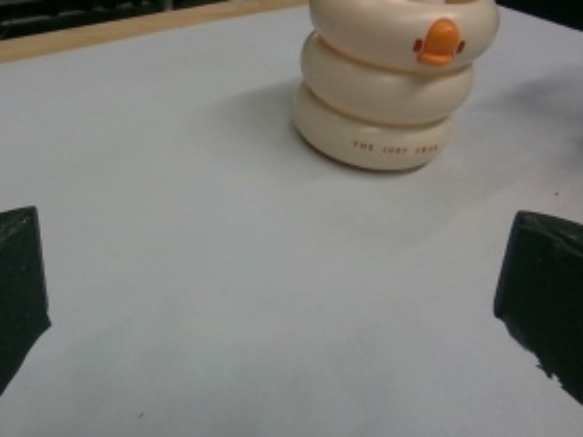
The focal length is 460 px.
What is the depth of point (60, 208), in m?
0.241
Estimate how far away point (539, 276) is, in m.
0.075
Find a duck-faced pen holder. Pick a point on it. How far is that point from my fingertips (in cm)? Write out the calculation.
Where the fingertips would meet: at (265, 238), depth ≈ 11.4 cm
Duck-faced pen holder: at (391, 51), depth ≈ 23.1 cm
Forward = object depth − fingertip depth = 23.1 − 11.4 = 11.7 cm
Right of the fingertips ≈ 7.3 cm
Down from the fingertips ≈ -8.6 cm
Total distance = √(forward² + right² + down²) = √(11.7² + 7.3² + (-8.6)²) = 16.3 cm
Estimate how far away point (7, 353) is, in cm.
7.6
